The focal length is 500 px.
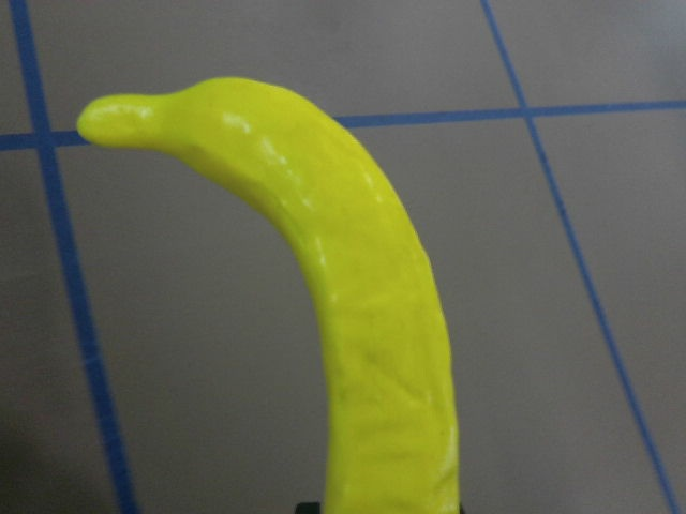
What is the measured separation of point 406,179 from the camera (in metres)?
0.399

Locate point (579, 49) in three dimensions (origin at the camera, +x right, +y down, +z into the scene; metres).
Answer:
(0.251, -0.223, 0.527)

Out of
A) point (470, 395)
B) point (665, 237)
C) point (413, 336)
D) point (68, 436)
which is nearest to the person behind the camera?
point (413, 336)

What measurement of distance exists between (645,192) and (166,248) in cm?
47.1

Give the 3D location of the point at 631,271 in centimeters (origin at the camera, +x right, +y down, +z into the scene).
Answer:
(27.5, 1.2, 47.4)

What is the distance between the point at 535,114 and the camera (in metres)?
0.476

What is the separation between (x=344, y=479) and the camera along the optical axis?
0.448 ft

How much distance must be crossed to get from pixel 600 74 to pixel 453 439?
0.525 metres

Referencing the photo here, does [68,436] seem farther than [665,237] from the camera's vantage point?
No

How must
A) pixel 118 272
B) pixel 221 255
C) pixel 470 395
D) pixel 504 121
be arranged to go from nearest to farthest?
pixel 118 272 < pixel 221 255 < pixel 470 395 < pixel 504 121

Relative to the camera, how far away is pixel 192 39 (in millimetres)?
357

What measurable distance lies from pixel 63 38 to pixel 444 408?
1.100ft

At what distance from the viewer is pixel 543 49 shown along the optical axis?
1.654ft

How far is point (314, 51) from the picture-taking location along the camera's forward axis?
1.295 feet

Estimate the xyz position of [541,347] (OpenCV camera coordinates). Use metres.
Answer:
(0.164, 0.073, 0.410)

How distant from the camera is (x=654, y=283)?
0.482 meters

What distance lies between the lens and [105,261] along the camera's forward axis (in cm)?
30.0

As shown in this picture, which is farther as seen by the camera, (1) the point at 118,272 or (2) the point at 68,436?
(1) the point at 118,272

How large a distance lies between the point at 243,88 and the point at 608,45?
0.546 m

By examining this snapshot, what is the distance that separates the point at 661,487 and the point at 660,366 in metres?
0.104

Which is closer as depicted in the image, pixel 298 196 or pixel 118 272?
pixel 298 196

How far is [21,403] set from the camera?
0.877ft

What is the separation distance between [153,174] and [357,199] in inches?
8.94
